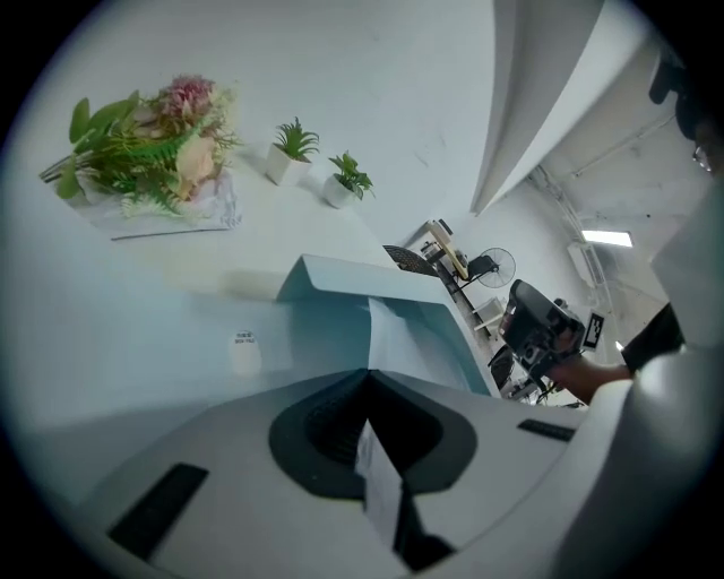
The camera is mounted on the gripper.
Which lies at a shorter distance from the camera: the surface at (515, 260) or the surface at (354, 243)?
the surface at (354, 243)
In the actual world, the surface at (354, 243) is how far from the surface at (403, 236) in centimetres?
about 127.0cm
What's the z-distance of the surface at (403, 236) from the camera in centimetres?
about 142.9cm
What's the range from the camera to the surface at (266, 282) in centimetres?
about 13.3cm
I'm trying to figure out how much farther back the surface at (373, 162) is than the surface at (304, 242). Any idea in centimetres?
about 21.2cm
